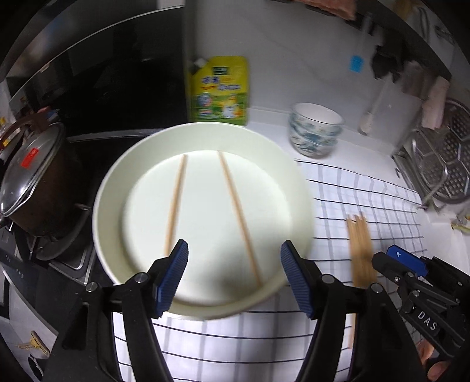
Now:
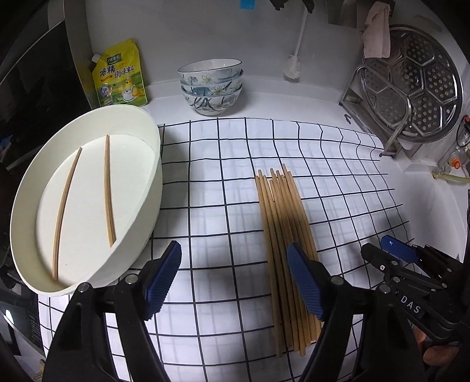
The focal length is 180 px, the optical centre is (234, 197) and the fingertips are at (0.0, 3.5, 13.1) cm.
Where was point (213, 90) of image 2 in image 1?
[322, 140]
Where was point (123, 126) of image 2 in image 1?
[243, 148]
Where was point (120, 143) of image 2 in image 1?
[237, 163]
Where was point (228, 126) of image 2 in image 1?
[326, 172]
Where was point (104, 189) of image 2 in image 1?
[232, 206]
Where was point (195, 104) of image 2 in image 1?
[302, 145]
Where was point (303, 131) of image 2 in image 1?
[373, 185]
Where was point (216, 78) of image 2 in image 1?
[328, 131]
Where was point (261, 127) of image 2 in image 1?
[348, 178]
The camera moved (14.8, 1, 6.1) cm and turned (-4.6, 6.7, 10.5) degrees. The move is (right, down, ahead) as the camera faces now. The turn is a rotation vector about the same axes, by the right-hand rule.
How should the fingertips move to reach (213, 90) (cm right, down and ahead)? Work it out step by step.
In image 1: (322, 140)
Lens distortion: too large to triangulate
Depth by eye ≈ 26.0 cm
Right of the camera ≈ -3.5 cm
Down from the camera ≈ -17.6 cm
Offset = (right, down, depth) − fingertips = (-3.5, -17.6, 26.0) − (0.0, 3.5, 13.1) = (-3.5, -21.1, 12.9) cm
Between the fingers? no
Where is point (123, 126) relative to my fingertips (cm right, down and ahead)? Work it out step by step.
In image 1: (243, 148)
Lens distortion: too large to triangulate
Depth by eye ≈ 24.3 cm
Right of the camera ≈ -18.7 cm
Down from the camera ≈ -11.9 cm
Offset = (right, down, depth) − fingertips = (-18.7, -11.9, 24.3) − (0.0, 3.5, 13.1) = (-18.7, -15.4, 11.2) cm
Between the fingers? no
